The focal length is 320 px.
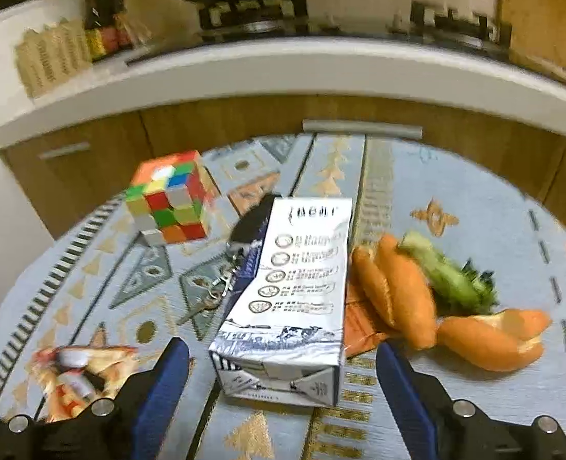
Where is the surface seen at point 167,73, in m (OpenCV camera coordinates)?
(-0.138, -0.194, 0.335)

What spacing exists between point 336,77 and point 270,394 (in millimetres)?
310

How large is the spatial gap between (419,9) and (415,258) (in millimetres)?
567

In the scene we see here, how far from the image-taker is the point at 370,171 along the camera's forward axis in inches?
11.79

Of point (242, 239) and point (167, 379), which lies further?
point (242, 239)

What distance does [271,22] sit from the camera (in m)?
0.494

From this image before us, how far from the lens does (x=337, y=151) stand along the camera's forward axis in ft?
1.088

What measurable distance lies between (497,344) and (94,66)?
0.846 m

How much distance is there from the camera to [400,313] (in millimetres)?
159

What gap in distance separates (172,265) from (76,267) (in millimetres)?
110

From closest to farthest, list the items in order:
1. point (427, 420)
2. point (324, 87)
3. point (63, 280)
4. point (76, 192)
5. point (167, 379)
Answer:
point (427, 420), point (167, 379), point (63, 280), point (324, 87), point (76, 192)

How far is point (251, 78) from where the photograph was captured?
13.04 inches

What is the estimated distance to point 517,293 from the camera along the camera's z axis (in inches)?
7.07

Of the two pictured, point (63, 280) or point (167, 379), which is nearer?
point (167, 379)

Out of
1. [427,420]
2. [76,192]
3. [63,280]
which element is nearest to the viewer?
[427,420]

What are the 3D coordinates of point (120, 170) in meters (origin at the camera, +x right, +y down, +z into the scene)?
(-0.259, -0.102, 0.458)

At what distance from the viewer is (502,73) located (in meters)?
0.271

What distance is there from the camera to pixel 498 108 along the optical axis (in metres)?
0.286

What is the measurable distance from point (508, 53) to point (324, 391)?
24.18 inches

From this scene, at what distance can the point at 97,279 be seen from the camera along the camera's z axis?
24.2 centimetres

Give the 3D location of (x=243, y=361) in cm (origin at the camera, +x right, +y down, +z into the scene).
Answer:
(-1.6, 5.3, 12.0)

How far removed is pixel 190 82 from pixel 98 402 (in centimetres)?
36.0

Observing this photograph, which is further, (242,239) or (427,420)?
(242,239)
